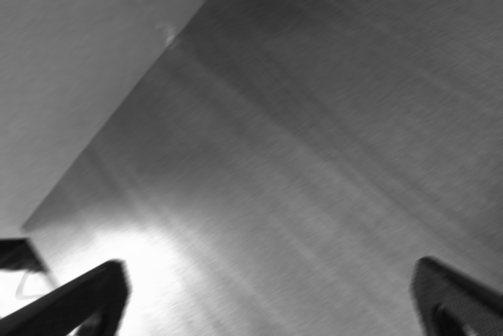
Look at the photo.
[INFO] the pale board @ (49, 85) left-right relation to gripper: left
